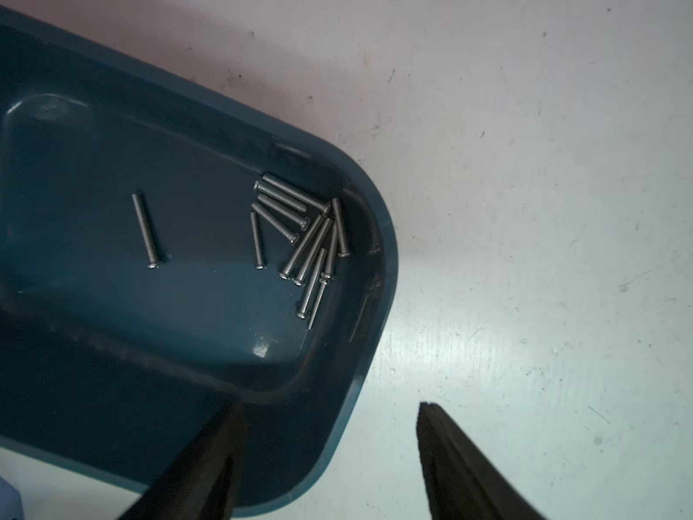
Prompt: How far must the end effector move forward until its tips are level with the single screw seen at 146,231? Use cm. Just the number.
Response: 10.3

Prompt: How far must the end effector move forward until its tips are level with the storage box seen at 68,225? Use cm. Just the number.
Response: 10.6

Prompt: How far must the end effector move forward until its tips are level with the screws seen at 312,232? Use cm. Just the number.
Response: 10.1

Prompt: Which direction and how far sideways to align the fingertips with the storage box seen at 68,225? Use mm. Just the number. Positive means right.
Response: -160

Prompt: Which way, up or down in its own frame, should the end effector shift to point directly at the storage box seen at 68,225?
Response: up

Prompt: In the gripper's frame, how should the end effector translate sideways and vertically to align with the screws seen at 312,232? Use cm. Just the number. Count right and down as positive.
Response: (-0.9, -2.0)

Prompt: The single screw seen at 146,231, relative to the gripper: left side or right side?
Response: left

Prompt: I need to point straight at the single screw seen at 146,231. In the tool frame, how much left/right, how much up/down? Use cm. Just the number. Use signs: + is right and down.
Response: (-11.0, -2.0)

